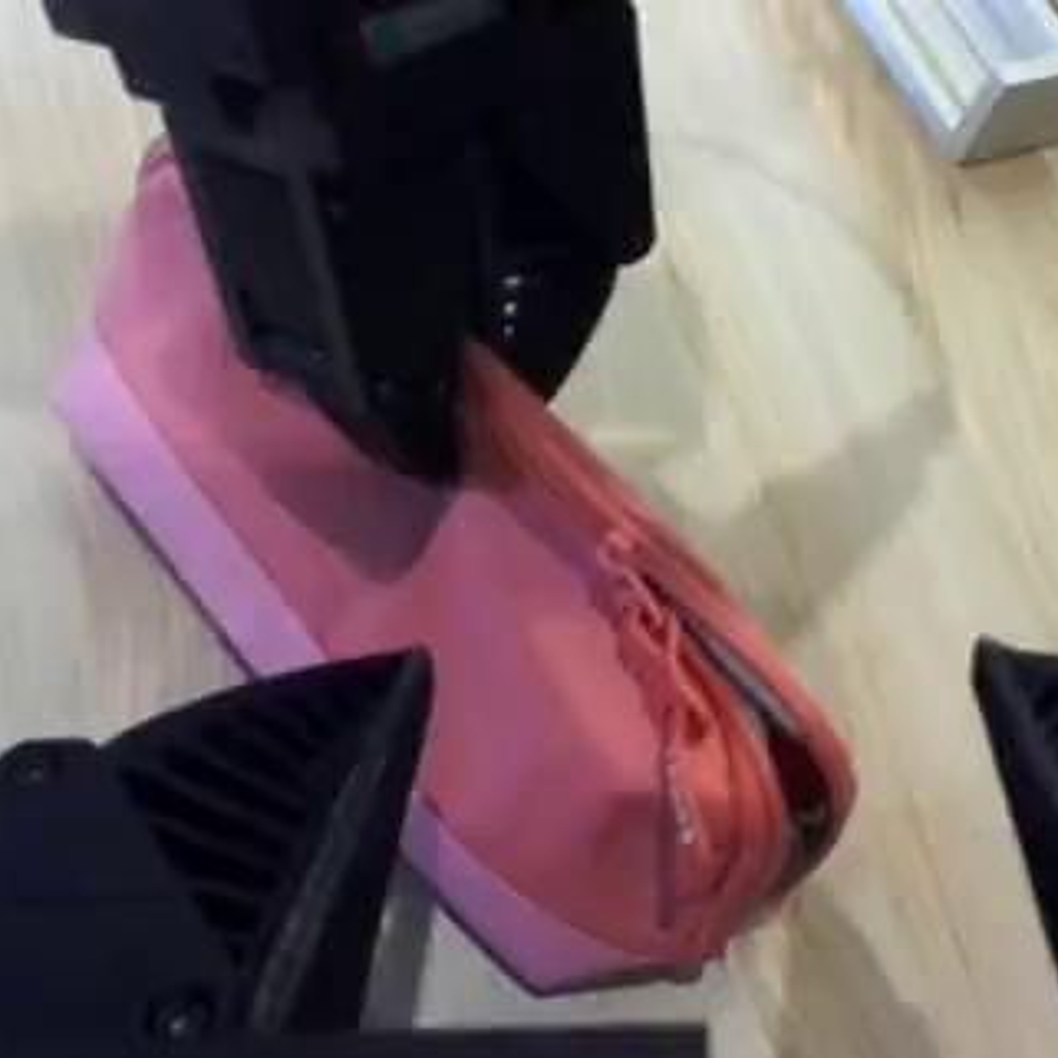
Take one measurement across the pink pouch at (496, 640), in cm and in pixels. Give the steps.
Physical size ≈ 21.1 cm
Opposite edges: (135, 201), (736, 931)
Apparent size = sqrt((736 - 135)^2 + (931 - 201)^2) = 946 px
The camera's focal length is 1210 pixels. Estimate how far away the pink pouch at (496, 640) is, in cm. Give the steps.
Distance = focal length * physical size / apparent size = 1210 * 21.1 / 946 = 27.0 cm
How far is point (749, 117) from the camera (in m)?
0.446
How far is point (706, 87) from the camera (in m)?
0.446
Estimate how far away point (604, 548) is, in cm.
25.6
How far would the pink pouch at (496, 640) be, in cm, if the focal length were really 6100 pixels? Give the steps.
Distance = focal length * physical size / apparent size = 6100 * 21.1 / 946 = 136.1 cm
